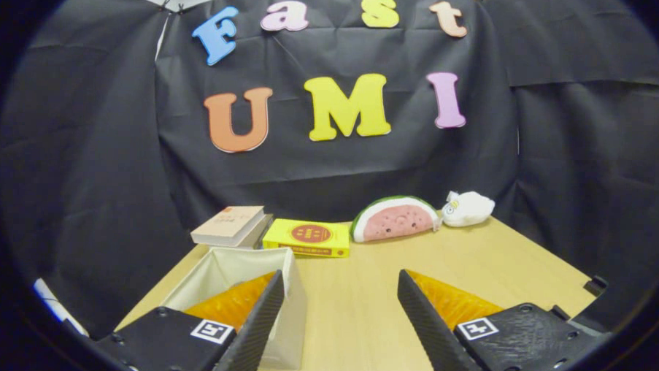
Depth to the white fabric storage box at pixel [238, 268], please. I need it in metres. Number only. 0.449
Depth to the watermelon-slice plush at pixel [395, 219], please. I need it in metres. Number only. 0.721
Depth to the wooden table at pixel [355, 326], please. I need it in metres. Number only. 0.372
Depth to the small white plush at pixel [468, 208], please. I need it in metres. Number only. 0.703
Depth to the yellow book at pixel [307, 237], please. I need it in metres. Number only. 0.696
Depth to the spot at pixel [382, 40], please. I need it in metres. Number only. 0.843
